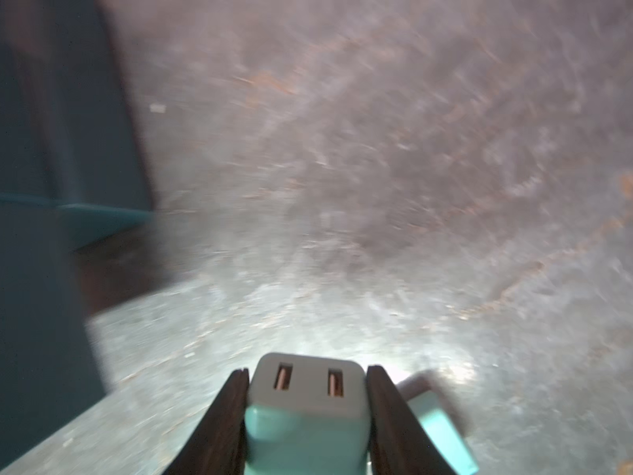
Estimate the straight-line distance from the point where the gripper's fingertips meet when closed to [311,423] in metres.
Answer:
0.02

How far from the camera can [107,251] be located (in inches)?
9.27

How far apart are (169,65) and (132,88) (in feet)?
0.14

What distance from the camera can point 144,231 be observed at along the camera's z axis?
22.9 centimetres

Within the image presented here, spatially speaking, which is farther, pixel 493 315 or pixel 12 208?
pixel 493 315

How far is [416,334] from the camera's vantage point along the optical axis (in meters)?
0.19

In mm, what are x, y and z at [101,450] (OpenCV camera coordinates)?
(-197, 181, 236)

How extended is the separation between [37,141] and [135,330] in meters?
0.16

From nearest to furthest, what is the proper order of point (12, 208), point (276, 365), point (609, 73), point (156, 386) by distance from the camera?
point (276, 365), point (12, 208), point (609, 73), point (156, 386)

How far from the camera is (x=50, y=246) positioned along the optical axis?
0.13 metres

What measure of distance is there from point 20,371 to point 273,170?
6.77 inches

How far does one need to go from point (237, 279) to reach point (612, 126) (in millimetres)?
270

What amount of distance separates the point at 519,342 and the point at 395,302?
0.08 metres

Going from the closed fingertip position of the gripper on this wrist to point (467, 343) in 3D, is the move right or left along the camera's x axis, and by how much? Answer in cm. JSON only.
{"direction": "right", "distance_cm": 10.6}

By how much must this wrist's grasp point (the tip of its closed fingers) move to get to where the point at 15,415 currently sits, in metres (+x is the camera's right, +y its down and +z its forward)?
(-0.120, 0.019, 0.009)

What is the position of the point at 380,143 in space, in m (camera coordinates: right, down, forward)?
(0.046, -0.064, 0.196)

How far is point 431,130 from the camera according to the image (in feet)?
0.63

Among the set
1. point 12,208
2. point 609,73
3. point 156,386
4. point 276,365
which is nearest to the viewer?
point 276,365

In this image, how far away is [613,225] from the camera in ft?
0.57

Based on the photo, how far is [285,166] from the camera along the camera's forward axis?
0.684ft

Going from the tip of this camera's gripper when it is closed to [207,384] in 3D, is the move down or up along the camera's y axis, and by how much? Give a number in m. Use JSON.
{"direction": "down", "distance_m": 0.065}

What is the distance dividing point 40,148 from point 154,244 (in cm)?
10.2

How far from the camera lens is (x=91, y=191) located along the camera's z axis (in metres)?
0.17

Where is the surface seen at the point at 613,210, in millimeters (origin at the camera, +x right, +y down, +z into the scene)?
(184, -16, 174)

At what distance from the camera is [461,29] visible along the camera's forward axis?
0.19 meters

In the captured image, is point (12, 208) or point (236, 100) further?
point (236, 100)
